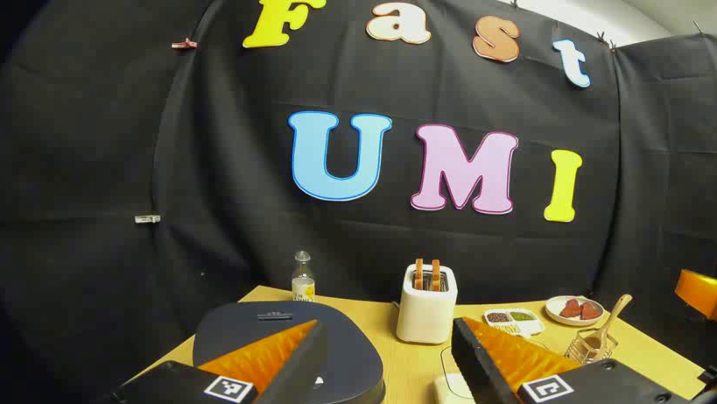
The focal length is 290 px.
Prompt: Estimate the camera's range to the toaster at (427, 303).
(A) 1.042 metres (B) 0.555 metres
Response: (B)

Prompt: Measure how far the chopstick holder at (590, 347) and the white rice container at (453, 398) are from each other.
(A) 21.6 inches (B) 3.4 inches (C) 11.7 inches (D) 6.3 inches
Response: (C)

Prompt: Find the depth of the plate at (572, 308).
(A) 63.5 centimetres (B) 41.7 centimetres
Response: (A)

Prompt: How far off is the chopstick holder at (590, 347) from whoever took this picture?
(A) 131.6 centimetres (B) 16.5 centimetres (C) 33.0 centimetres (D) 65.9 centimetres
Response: (C)

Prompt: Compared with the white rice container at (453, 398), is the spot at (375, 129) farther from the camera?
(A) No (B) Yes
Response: (B)

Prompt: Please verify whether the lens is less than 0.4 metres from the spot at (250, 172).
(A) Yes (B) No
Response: (B)

